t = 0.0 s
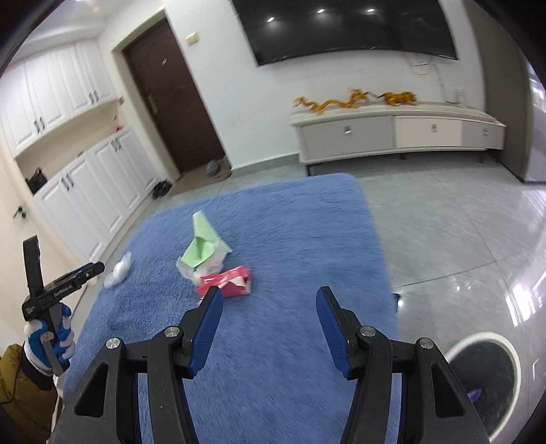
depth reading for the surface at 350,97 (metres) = 1.09
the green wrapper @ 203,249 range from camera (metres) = 0.29
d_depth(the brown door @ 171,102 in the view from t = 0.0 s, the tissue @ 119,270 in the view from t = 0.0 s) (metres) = 1.40
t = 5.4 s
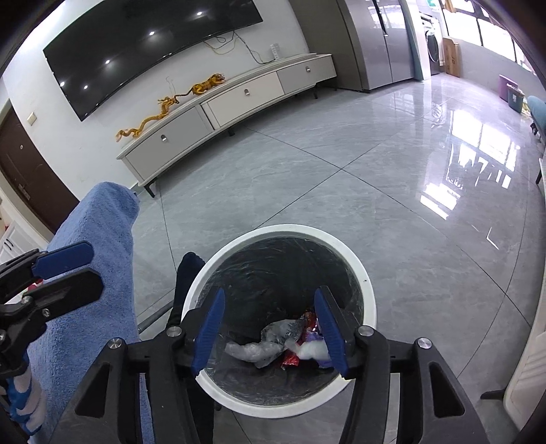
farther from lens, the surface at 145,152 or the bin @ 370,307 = surface at 145,152
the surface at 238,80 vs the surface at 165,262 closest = surface at 165,262
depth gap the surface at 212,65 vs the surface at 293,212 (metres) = 0.39
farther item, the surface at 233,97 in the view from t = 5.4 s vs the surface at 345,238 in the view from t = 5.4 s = surface at 233,97 in the view from t = 5.4 s
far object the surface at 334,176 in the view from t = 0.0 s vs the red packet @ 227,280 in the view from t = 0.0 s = surface at 334,176 in the view from t = 0.0 s
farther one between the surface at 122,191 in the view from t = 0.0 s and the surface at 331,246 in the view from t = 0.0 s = surface at 122,191 in the view from t = 0.0 s
